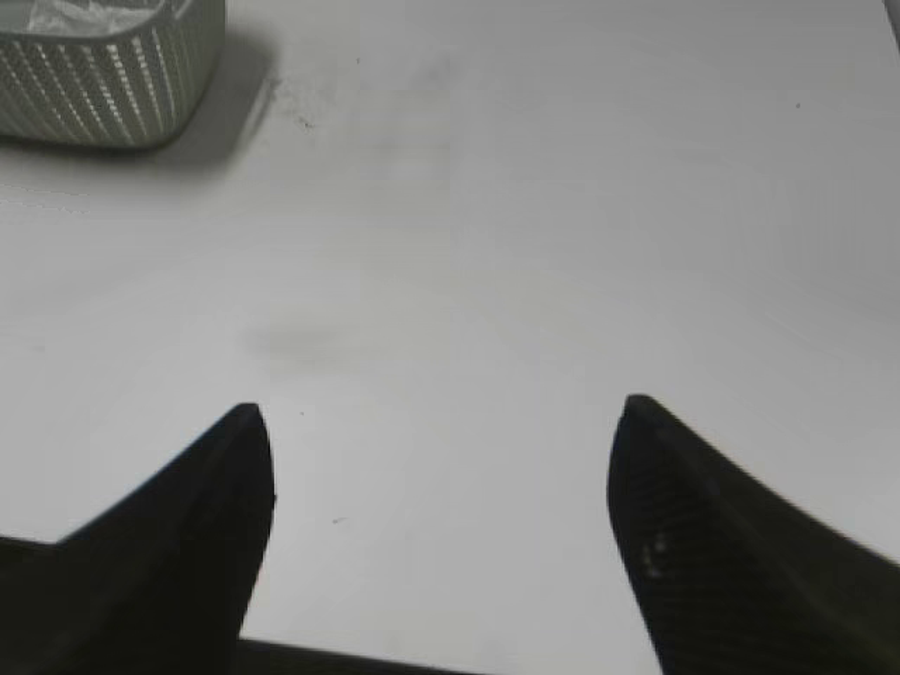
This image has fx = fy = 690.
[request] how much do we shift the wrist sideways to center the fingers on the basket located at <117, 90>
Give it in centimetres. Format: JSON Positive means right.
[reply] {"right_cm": -16.5}
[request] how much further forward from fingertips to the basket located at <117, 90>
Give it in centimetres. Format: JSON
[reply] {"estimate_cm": 28.2}
